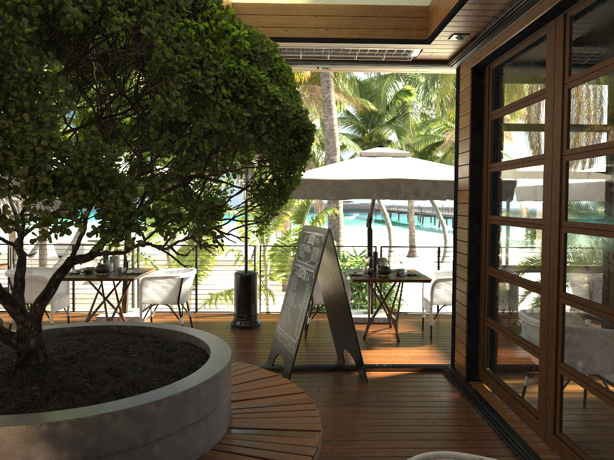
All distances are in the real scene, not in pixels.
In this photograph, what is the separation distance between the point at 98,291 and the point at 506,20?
5.31 meters

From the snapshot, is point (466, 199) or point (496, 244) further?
point (466, 199)

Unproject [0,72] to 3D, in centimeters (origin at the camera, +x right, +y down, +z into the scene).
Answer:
(-77, -37, 134)

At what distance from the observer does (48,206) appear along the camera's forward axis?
18.4m

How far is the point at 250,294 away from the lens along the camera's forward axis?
674 cm

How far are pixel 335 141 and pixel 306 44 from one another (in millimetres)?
9158

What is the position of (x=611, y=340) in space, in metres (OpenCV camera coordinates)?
(1.64, 0.65, 2.86)

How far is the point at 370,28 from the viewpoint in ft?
14.6

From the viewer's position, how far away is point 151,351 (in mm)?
2801

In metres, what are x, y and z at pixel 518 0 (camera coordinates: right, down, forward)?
(1.37, -1.42, 3.44)

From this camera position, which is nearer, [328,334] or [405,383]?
[405,383]

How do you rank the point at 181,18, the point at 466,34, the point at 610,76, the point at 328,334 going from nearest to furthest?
the point at 181,18
the point at 610,76
the point at 466,34
the point at 328,334

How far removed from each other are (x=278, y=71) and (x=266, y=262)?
11900 mm

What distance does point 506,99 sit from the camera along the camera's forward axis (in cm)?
430

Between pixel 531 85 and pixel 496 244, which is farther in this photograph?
pixel 496 244

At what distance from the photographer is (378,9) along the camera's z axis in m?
4.45

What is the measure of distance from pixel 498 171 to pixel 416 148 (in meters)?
34.0

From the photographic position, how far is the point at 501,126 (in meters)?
4.41

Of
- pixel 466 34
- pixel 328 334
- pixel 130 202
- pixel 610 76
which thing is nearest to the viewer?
pixel 130 202

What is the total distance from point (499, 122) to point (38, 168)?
3.89 m

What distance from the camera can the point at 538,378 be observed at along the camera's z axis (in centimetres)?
368

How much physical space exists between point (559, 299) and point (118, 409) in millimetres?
2725

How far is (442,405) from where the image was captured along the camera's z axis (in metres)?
4.27
